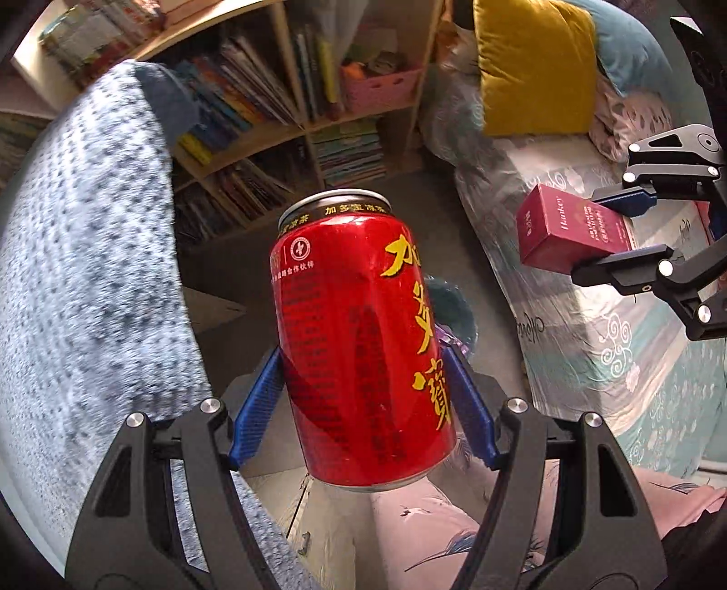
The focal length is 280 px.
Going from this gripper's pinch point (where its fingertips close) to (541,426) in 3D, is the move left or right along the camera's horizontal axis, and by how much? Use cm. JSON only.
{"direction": "right", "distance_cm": 4.8}

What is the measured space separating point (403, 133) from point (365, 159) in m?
0.15

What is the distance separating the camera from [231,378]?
823 mm

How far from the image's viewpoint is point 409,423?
0.254 ft

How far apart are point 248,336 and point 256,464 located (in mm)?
457

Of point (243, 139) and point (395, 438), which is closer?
point (395, 438)

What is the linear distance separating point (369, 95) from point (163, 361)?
24.66 inches

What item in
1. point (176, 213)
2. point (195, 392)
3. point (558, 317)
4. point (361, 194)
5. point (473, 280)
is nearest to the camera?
point (361, 194)

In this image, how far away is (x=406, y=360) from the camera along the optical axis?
8.4 centimetres

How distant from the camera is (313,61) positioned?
0.41 meters

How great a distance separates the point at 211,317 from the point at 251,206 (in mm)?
374

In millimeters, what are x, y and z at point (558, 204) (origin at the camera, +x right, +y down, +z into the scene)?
(80, -33, 91)

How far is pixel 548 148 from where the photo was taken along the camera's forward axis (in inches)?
19.49

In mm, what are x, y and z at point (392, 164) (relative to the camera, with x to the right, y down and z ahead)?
(101, -425, 934)

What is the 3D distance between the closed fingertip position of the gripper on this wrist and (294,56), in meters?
0.53

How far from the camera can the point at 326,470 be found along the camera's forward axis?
76 mm

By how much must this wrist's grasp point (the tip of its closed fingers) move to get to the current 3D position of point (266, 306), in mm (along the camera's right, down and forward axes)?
(-321, 40, 748)

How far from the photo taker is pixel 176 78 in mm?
265

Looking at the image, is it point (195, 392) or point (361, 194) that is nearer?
point (361, 194)

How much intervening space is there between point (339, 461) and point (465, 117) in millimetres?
751

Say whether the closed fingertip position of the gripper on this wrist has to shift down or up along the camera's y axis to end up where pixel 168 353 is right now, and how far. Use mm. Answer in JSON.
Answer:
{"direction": "down", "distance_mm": 35}

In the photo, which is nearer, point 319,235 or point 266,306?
point 319,235

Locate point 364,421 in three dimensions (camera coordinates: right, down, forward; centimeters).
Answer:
(0.0, 4.1, 7.6)

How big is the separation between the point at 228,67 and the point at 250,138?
22.8 cm

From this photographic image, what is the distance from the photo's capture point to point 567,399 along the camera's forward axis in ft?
1.80

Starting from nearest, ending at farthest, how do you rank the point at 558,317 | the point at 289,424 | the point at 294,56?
1. the point at 294,56
2. the point at 558,317
3. the point at 289,424

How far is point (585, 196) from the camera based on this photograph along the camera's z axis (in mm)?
473
